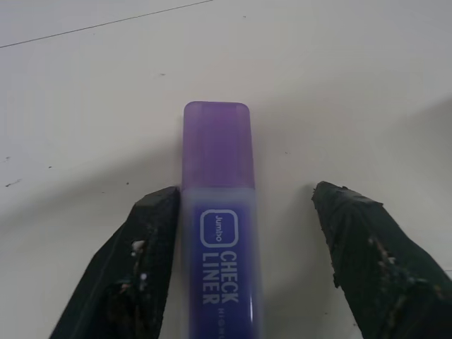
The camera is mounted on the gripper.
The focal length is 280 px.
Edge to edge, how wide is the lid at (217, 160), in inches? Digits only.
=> 1.0
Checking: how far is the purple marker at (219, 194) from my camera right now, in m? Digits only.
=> 0.092
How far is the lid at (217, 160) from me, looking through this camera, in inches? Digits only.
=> 3.8
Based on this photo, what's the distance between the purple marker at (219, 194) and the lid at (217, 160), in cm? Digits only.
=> 1.3
